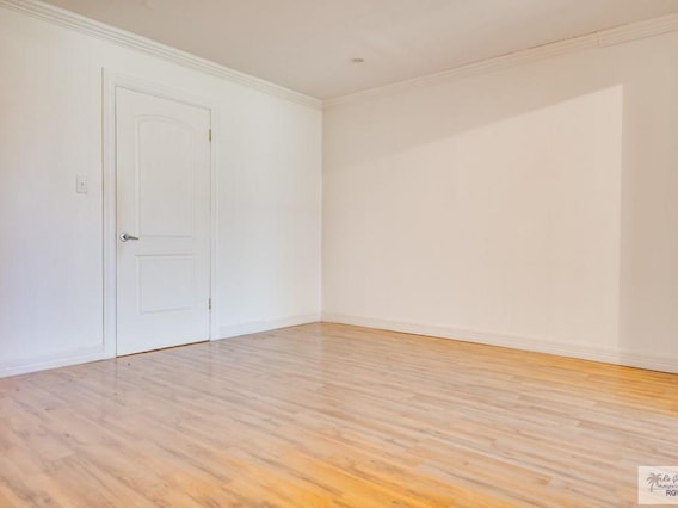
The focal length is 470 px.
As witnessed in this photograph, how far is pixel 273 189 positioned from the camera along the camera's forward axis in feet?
15.9

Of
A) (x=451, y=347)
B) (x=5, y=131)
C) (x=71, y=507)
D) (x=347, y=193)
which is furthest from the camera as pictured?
(x=347, y=193)

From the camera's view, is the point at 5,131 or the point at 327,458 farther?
the point at 5,131

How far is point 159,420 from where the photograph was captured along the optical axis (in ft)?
7.69

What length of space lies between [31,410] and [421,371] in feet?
7.61

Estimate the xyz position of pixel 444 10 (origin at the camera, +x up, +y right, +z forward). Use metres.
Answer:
(1.66, 0.72, 3.17)

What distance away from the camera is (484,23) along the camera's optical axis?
11.0ft

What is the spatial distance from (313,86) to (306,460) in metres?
3.88

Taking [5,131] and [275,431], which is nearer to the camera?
[275,431]

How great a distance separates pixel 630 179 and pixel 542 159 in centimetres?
67

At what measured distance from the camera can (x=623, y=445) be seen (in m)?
2.03

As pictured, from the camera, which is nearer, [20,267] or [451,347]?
[20,267]

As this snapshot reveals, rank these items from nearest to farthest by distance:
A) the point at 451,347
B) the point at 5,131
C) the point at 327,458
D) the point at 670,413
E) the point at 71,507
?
the point at 71,507 < the point at 327,458 < the point at 670,413 < the point at 5,131 < the point at 451,347

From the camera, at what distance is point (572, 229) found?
3658 mm

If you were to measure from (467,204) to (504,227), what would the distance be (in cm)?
41

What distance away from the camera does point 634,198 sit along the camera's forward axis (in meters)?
3.37

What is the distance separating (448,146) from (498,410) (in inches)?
104

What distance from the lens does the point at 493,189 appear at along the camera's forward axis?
4.08 meters

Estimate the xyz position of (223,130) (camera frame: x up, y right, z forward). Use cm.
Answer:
(115, -107, 435)

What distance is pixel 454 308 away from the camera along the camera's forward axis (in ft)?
14.2

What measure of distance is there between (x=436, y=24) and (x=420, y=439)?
2.84 meters

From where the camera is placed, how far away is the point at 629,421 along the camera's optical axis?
2.31 metres

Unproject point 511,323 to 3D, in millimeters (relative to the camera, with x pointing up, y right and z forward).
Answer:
(-598, 1477, 3979)
